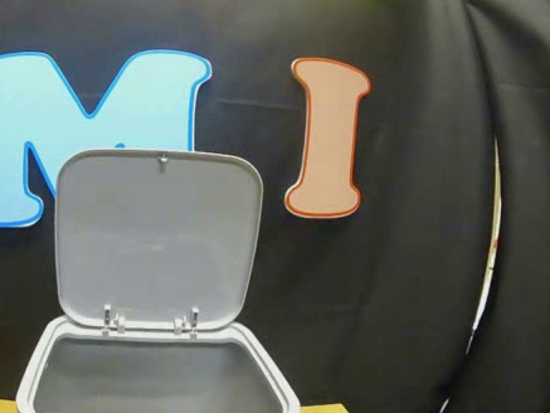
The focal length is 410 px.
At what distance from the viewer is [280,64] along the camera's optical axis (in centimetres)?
60.3

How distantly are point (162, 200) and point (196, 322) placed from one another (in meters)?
0.140

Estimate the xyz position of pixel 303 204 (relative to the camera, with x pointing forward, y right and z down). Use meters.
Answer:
(0.631, 0.046, -0.004)

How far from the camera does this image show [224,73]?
56.9cm

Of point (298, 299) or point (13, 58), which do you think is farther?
point (298, 299)

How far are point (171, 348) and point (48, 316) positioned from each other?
253mm

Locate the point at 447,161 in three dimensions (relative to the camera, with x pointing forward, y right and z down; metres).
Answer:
(0.707, 0.333, -0.107)

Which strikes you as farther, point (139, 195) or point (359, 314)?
point (359, 314)

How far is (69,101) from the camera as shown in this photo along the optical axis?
0.477 m

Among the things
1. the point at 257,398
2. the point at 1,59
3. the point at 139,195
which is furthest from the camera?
the point at 1,59

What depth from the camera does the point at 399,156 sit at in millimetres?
692

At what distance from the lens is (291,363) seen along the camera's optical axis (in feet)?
2.128

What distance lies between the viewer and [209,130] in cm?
56.2

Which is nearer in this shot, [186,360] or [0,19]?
[186,360]

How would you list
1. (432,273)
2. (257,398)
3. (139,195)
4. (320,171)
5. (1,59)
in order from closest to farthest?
(257,398)
(139,195)
(1,59)
(320,171)
(432,273)

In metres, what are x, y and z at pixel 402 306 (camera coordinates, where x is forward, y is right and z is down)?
(0.701, 0.246, 0.188)

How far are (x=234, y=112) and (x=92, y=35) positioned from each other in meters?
0.241

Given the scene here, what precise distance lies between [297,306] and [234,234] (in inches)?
12.54

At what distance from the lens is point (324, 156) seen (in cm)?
63.7

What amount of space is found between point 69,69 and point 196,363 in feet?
1.526

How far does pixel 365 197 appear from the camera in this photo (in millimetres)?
674

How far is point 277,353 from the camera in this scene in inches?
25.09

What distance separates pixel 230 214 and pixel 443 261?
50.3 cm
